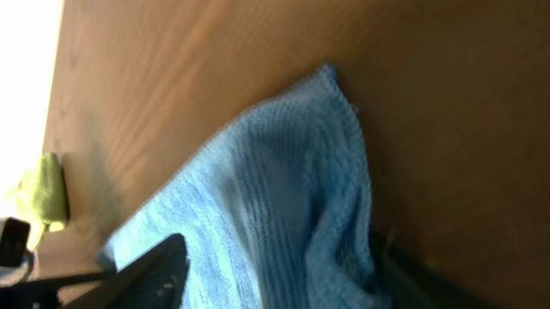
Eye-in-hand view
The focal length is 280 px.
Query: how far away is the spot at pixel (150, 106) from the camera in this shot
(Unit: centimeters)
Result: 20.8cm.
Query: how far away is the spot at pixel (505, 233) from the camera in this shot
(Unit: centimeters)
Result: 6.8cm.
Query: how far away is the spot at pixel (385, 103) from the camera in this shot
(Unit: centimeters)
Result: 8.7cm.
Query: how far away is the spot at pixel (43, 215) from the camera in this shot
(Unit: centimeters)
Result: 42.5cm.
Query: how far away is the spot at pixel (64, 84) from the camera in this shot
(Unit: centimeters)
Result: 42.7cm.
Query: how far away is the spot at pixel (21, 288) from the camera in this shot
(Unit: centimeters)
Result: 22.6cm.
